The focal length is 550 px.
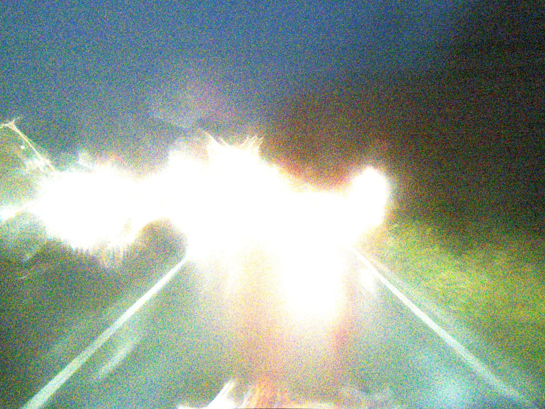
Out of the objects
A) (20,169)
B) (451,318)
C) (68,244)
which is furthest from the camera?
(20,169)

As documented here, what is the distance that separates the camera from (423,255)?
14.3 m

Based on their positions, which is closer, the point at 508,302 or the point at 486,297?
the point at 508,302

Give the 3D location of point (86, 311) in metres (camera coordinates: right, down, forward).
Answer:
(-2.67, 1.45, 7.87)

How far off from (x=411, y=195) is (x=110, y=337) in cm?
2756

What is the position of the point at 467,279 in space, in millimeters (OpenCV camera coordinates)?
(3531, 1291, 9977)

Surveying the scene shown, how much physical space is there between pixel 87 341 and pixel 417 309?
15.7ft

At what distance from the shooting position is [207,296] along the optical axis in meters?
8.88

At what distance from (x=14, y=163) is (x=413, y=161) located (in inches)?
1000

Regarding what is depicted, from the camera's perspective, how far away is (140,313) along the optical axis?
7785mm

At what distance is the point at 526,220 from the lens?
52.5ft

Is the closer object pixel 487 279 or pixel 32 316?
pixel 32 316

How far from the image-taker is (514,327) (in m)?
6.69

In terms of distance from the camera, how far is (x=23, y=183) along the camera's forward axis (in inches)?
1412

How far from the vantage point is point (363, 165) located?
32778 millimetres

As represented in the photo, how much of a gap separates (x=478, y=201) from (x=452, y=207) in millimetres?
1814

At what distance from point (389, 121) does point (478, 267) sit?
870 inches

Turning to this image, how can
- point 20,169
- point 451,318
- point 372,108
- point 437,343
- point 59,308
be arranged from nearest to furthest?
1. point 437,343
2. point 451,318
3. point 59,308
4. point 372,108
5. point 20,169

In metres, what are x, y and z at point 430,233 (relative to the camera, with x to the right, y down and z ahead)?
(5.01, 0.87, 17.45)

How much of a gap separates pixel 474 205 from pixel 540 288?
47.1ft

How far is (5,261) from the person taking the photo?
14051 millimetres

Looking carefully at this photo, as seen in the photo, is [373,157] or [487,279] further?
[373,157]

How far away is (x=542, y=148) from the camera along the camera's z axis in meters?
18.1
